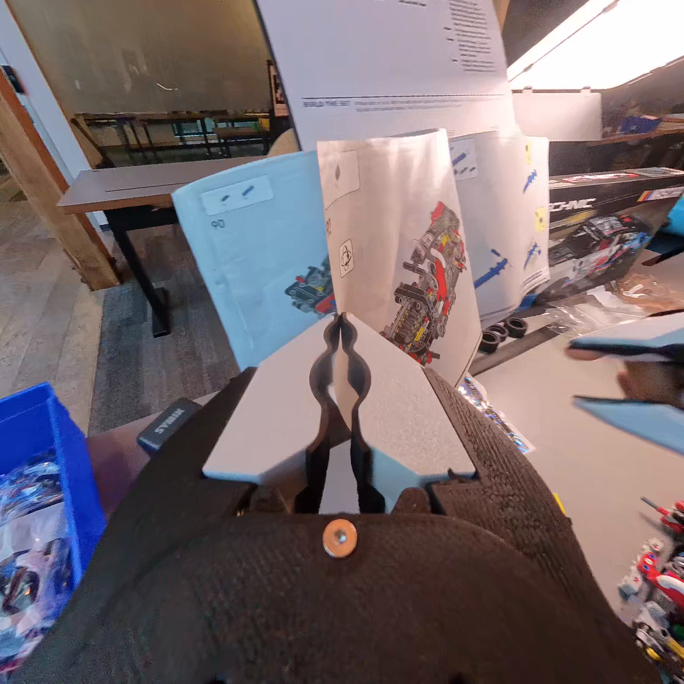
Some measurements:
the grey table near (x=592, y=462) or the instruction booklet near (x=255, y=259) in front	the instruction booklet
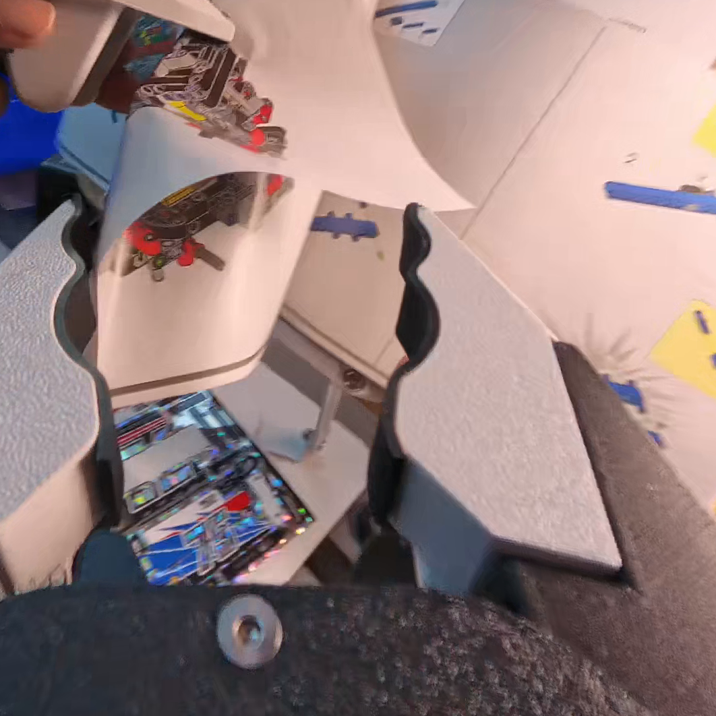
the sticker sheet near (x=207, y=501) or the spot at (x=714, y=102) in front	the spot at (x=714, y=102)
